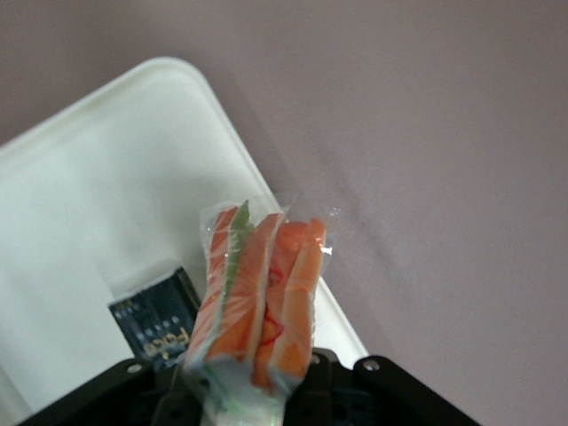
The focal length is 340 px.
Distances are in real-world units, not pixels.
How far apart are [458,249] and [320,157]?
0.430 ft

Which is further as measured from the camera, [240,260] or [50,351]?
[50,351]

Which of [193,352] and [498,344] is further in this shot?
[498,344]

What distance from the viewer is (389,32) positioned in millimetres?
258

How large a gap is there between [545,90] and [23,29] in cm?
40.0

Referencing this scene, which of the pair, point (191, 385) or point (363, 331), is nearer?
point (191, 385)

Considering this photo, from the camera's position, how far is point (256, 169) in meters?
0.257

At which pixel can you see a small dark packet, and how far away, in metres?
(155, 325), 0.236 metres

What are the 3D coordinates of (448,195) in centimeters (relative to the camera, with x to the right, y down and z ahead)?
(12.6, -1.4, 26.6)

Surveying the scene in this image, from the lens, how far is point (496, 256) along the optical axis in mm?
270

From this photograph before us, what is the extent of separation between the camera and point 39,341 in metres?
0.263

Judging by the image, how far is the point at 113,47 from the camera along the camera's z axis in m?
0.255

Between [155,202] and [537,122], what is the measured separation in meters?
0.302

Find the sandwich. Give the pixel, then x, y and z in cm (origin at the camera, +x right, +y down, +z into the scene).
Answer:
(256, 293), at (-1.1, 2.8, 11.9)

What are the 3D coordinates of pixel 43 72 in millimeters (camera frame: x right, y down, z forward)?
(-184, -106, 255)

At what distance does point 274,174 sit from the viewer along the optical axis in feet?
0.860

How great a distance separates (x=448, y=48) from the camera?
26.0 centimetres

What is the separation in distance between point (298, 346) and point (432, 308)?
0.662 feet

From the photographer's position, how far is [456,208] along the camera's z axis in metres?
0.267
